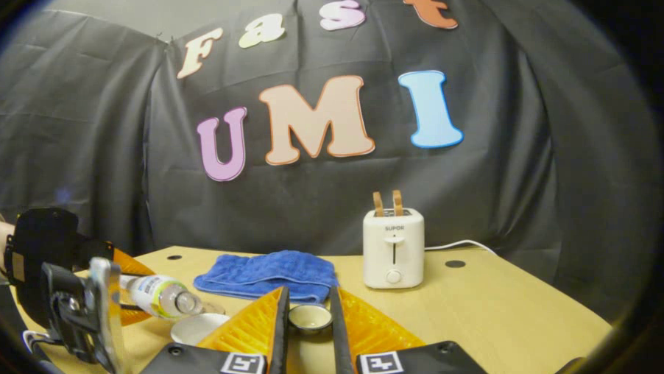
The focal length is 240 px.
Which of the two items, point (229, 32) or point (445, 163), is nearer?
point (445, 163)

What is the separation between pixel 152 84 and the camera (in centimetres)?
95.2

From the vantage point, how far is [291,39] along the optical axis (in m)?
0.81

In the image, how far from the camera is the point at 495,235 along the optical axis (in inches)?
22.81

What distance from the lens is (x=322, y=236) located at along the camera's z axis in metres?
0.77

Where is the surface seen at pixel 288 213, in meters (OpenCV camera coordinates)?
(-0.148, 0.105, 0.791)

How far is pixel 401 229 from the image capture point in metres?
0.41

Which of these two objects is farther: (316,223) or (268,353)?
(316,223)

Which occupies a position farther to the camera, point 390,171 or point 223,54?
point 223,54

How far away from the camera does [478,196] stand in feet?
1.97

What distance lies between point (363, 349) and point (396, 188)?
65.8 centimetres

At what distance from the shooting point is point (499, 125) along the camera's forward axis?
0.57 m

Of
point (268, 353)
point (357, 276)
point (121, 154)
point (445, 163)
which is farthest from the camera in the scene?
point (121, 154)

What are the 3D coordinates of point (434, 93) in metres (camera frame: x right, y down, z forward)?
(0.338, -0.345, 0.656)

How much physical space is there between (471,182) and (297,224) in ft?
1.92

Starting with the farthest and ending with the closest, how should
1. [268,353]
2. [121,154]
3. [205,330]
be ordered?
[121,154]
[205,330]
[268,353]

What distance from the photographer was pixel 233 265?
0.52m

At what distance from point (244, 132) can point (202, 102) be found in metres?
0.33

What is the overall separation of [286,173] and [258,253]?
358mm

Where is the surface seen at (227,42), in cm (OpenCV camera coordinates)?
(-51.4, -85.1, 89.8)

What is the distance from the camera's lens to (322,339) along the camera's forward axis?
0.09 meters

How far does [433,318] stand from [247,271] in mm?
418

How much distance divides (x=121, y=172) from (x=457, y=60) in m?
1.53
